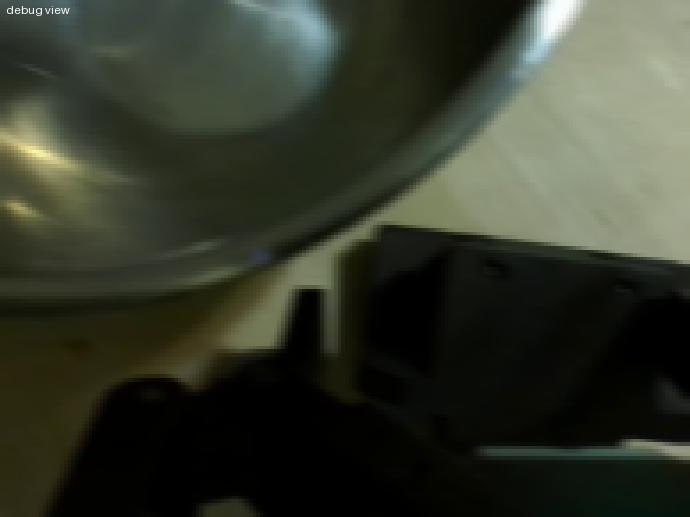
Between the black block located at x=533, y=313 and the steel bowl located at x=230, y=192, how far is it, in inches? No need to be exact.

4 inches.

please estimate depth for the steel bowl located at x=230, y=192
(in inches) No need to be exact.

8 inches.

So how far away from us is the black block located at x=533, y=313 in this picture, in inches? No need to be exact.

6 inches.

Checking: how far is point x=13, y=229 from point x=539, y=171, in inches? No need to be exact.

6 inches.

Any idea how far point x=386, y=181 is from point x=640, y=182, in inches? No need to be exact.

6 inches.

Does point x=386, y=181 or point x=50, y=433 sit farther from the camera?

Point x=50, y=433.

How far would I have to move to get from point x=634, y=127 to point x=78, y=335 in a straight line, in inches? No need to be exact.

8 inches.

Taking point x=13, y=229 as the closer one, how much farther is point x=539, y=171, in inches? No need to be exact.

2 inches.

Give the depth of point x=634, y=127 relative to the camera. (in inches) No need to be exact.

8 inches.

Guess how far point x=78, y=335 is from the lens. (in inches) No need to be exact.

9 inches.

